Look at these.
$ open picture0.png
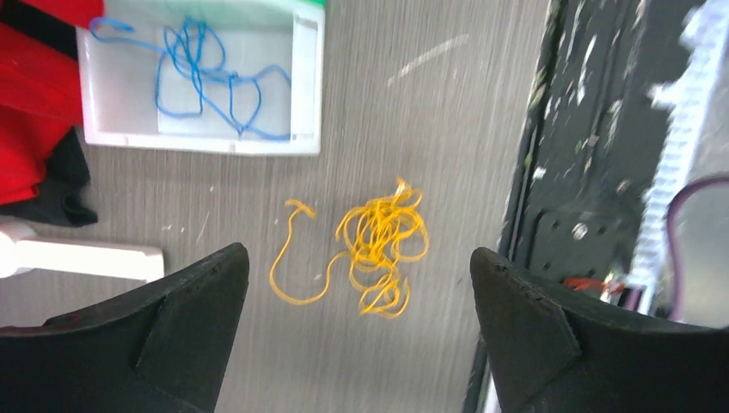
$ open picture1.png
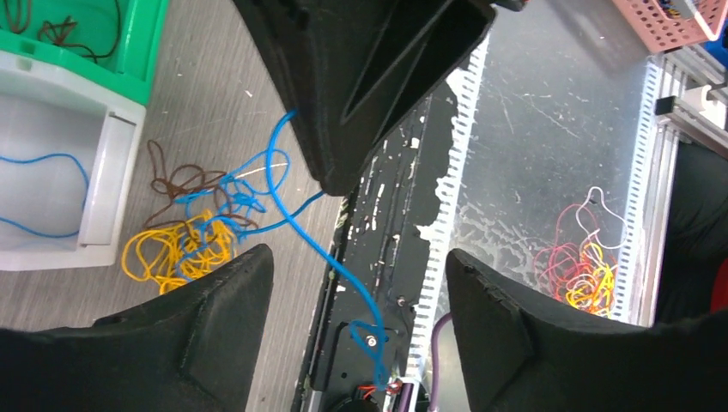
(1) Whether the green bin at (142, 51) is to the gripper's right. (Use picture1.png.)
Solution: No
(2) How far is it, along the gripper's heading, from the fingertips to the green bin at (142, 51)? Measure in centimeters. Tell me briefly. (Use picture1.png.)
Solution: I'd say 17.7 cm.
